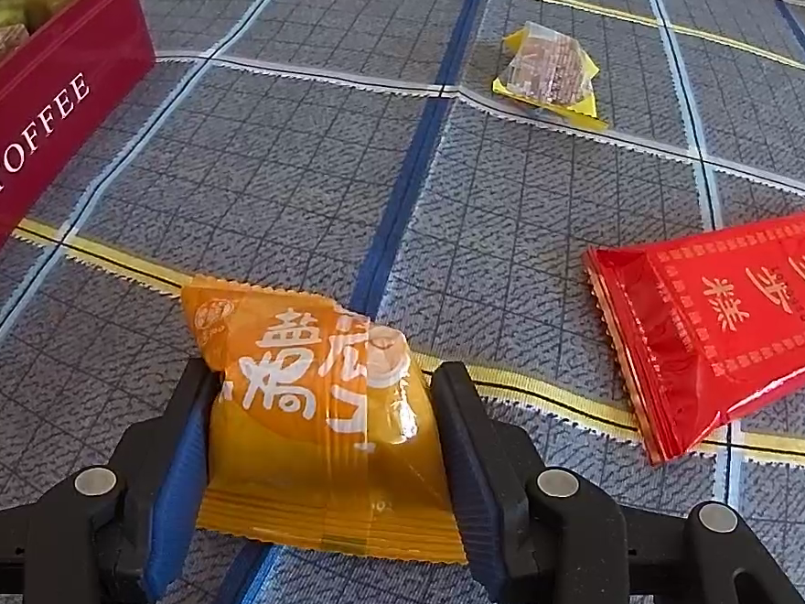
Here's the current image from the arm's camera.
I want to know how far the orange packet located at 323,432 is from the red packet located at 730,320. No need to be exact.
11 cm
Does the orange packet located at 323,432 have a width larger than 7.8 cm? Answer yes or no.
No
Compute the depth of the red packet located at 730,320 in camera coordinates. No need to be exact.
12 cm
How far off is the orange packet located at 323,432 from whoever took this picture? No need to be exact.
9 cm
